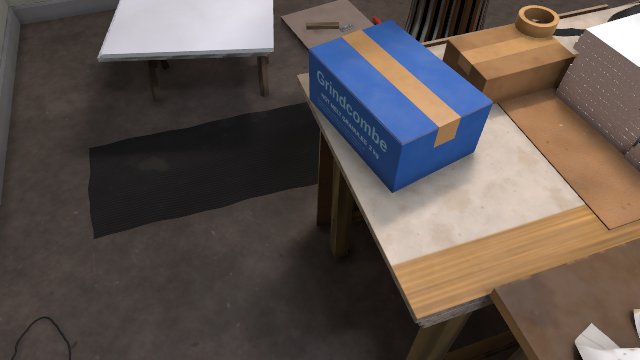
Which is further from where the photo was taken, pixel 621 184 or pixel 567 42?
pixel 567 42

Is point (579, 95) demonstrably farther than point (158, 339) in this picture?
No

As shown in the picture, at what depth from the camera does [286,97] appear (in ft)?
6.915

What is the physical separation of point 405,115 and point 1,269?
1493mm

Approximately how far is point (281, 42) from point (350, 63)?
1599 mm

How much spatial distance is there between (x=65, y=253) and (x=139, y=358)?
491 mm

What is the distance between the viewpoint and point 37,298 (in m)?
1.489

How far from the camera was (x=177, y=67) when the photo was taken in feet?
7.357

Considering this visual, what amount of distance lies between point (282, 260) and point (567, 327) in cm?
104.2

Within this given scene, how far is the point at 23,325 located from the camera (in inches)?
56.39

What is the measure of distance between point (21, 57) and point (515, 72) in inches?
92.03

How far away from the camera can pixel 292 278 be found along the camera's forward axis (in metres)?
1.537

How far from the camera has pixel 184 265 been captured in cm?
156.6

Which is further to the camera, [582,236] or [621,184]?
[621,184]

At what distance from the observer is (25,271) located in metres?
1.549

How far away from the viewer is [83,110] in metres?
2.048

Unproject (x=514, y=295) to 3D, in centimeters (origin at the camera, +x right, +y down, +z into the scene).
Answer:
(28.8, 17.1, 68.6)

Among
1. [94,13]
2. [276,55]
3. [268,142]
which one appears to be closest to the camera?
[268,142]

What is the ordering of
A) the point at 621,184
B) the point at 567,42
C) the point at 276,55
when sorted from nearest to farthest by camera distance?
the point at 621,184 → the point at 567,42 → the point at 276,55

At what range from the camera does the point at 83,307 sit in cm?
147.0

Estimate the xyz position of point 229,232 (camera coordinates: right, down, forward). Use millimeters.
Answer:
(-322, 187, 1649)

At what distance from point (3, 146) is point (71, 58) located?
0.620 metres

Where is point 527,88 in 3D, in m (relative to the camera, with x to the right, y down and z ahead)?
(0.444, -0.196, 0.992)
